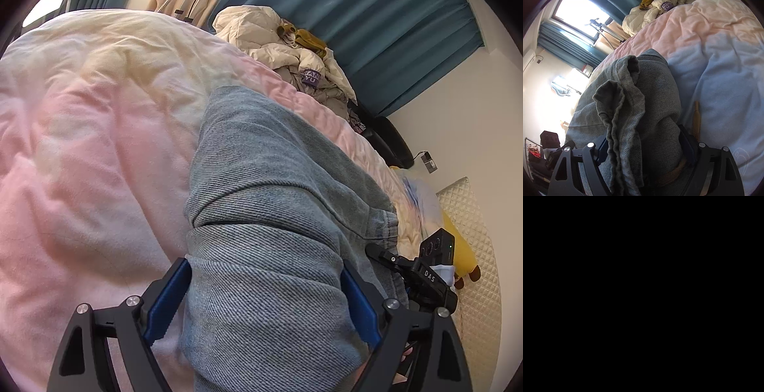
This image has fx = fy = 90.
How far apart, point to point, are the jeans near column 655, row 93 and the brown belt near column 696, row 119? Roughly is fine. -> 6 centimetres
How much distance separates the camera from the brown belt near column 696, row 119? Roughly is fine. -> 9 centimetres
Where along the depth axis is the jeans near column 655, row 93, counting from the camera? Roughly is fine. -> 9 centimetres
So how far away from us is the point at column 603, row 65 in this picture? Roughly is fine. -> 40 centimetres
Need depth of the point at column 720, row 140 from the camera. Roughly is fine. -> 7 centimetres
